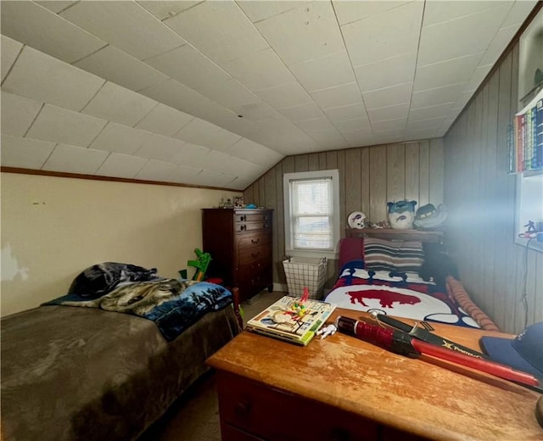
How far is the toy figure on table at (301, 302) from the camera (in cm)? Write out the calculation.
Edge pixels: (308, 289), (295, 314)
True span: about 12.7 cm
Span in pixels = sqrt((308 - 295)^2 + (314 - 289)^2) = 28 px
Focal length: about 240 px
Depth = focal length * true span / span in pixels = 240 * 12.7 / 28 = 108.9 cm
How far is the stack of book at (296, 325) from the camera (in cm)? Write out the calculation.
Edge pixels: (246, 329), (335, 307)
True span: about 37.5 cm
Span in pixels = sqrt((335 - 246)^2 + (329 - 307)^2) = 92 px
Depth = focal length * true span / span in pixels = 240 * 37.5 / 92 = 97.8 cm
